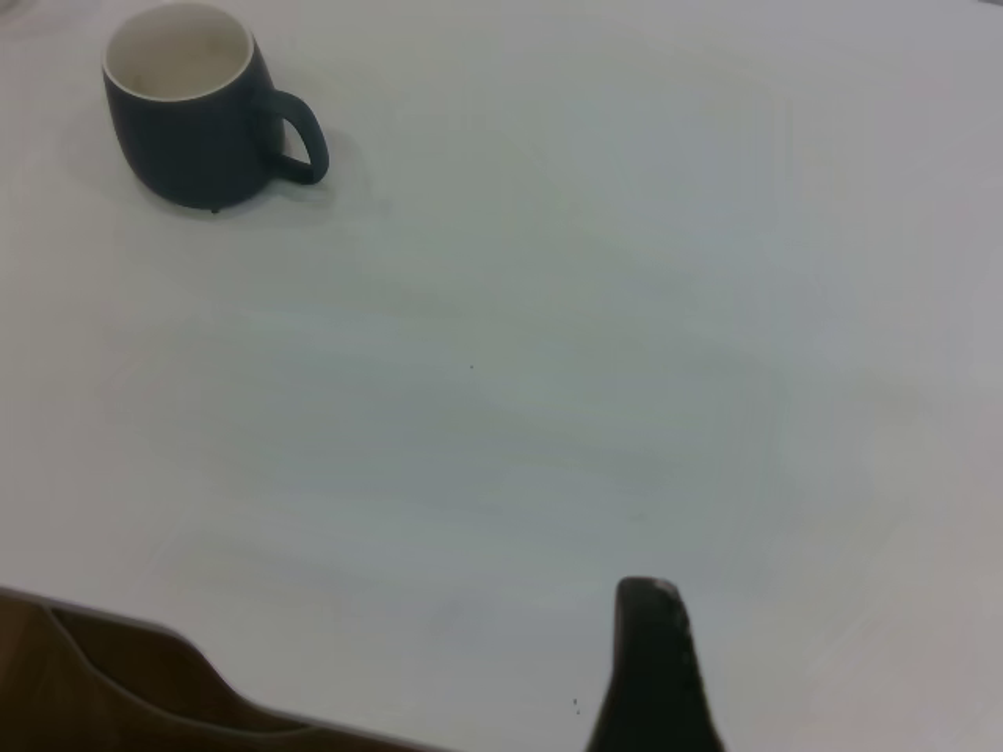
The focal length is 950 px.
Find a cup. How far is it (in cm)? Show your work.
Pixel: (196, 105)
Opposite edges: (114, 128), (271, 85)
Apparent size = sqrt((271 - 114)^2 + (128 - 85)^2) = 163 px
Real size ≈ 9.1 cm
Distance from the camera = focal length * real size / apparent size = 950 * 9.1 / 163 = 53.0 cm
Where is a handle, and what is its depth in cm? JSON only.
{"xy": [290, 108], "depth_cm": 52.8}
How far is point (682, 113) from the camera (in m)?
0.629
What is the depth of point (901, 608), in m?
0.469
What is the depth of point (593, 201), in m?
0.591
